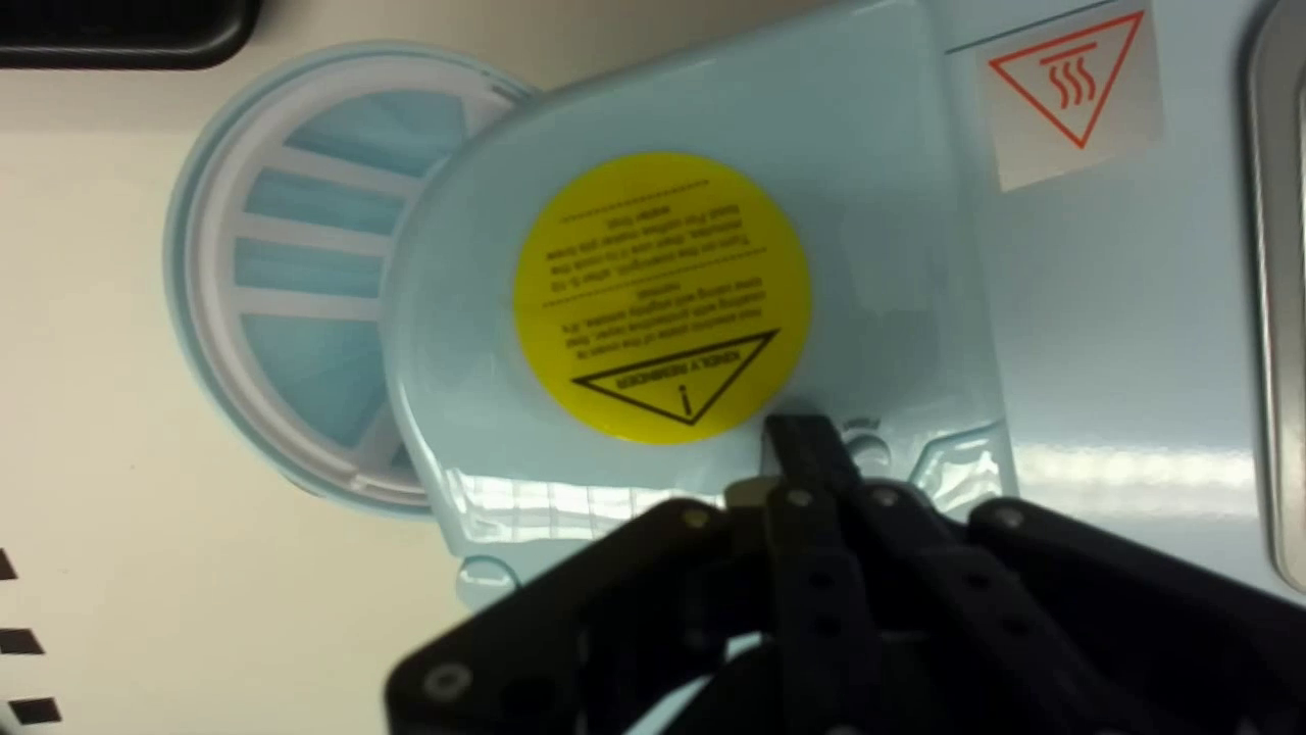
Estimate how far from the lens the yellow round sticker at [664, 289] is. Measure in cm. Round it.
Depth: 16 cm.
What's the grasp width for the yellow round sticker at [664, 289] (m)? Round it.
That'd be about 0.06 m.
